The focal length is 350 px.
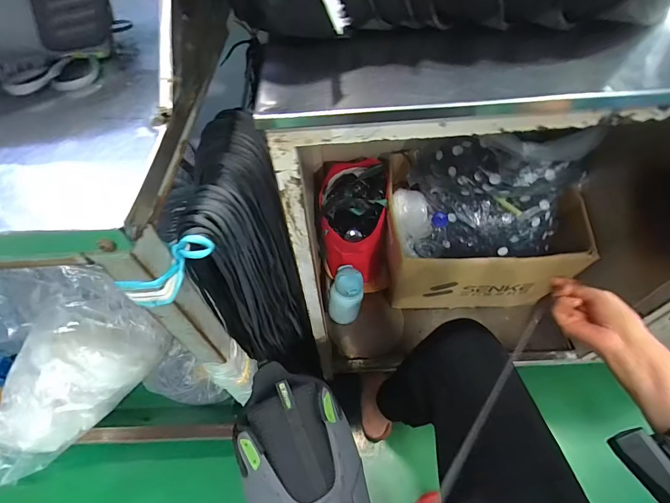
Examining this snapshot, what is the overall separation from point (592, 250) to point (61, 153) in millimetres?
843

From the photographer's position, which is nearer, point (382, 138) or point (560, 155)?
point (382, 138)

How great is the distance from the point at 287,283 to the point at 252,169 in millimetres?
213

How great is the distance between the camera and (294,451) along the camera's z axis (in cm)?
40.4

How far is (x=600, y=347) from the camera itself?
40.3cm

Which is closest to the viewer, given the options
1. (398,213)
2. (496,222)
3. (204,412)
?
(496,222)

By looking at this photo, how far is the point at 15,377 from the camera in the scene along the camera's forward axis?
0.72 metres

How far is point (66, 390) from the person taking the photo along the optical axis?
725 mm

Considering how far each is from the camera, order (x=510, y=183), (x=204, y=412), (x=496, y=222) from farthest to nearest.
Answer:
(x=204, y=412), (x=496, y=222), (x=510, y=183)

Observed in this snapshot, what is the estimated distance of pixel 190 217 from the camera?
1.017ft

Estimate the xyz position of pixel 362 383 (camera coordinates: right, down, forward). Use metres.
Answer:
(0.066, 0.321, 0.850)

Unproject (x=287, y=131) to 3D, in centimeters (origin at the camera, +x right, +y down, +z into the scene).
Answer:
(-4.1, -10.4, 30.3)

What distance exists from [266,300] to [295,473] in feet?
0.69

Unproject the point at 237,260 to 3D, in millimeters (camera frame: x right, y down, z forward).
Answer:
(-105, 10, 373)

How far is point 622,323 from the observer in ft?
1.30

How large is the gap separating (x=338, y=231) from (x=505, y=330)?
0.55m

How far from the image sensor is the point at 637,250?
0.62 m

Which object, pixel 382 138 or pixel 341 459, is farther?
pixel 341 459

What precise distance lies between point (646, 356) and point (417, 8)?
419mm

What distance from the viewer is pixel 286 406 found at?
1.415 ft

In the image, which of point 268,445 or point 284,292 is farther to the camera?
point 284,292

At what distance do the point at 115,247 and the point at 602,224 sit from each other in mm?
842

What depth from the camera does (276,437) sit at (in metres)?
0.41
